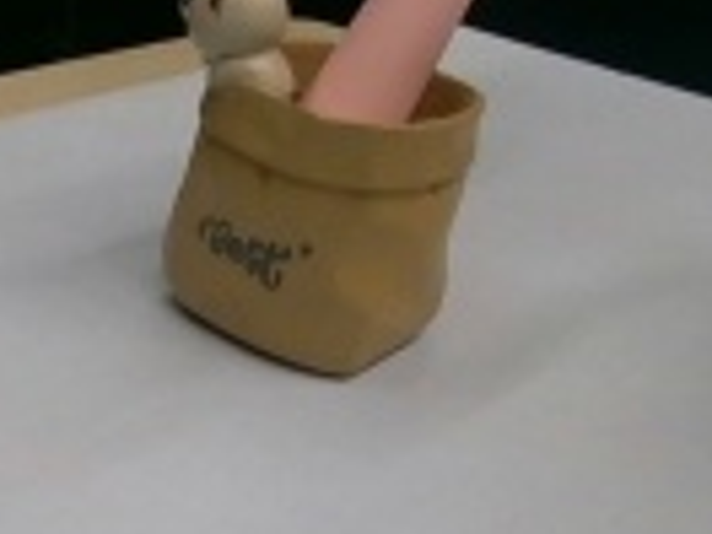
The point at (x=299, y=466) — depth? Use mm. around 301 millimeters
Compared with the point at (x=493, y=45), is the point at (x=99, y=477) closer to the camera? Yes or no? yes
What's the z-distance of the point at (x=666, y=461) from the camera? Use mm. around 339 millimeters
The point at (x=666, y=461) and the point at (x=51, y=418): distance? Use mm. around 169 millimeters
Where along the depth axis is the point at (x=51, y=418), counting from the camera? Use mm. around 299 millimeters
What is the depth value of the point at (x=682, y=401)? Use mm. around 373 millimeters
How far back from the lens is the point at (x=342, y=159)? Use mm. around 313 millimeters
